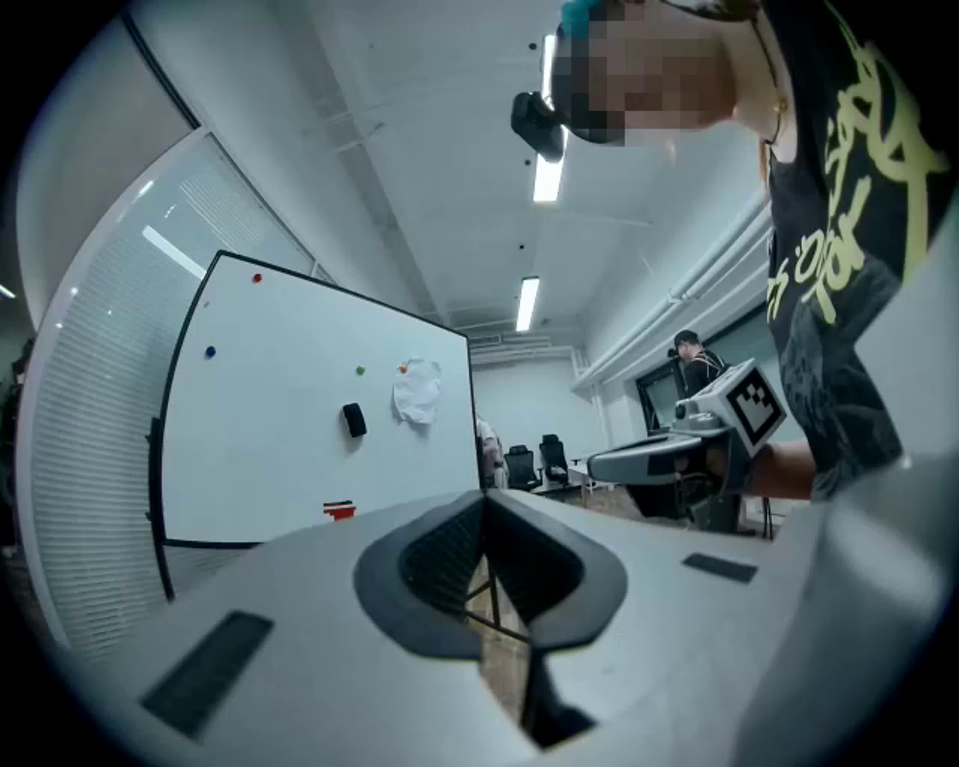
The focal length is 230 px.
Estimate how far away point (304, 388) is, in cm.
58.3
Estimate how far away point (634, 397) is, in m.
2.871
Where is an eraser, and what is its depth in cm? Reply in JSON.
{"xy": [352, 420], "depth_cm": 64.9}
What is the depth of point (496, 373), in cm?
389.6
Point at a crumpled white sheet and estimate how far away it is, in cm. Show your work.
Pixel: (420, 391)
Edge pixels: (393, 386), (438, 398)
Apparent size = sqrt((438 - 393)^2 + (398 - 386)^2) = 47 px
True size: about 18.2 cm
Distance from the camera = focal length * true size / apparent size = 230 * 18.2 / 47 = 89.1 cm
